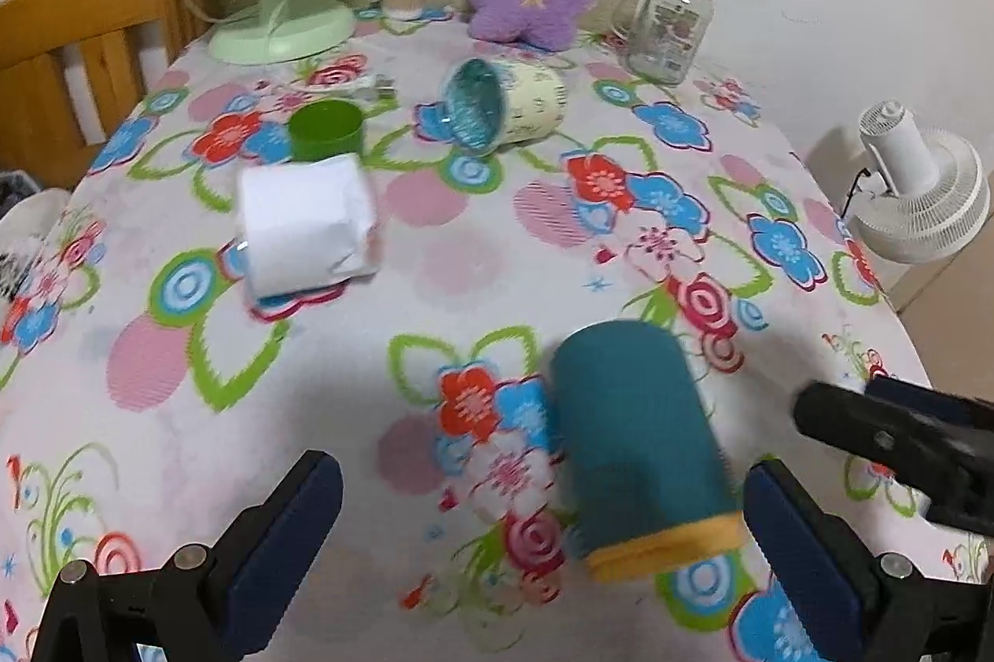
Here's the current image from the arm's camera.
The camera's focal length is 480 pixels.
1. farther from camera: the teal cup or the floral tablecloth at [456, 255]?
The floral tablecloth.
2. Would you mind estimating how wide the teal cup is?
Approx. 62 millimetres.
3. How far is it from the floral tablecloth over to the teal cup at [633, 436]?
Approx. 155 millimetres.
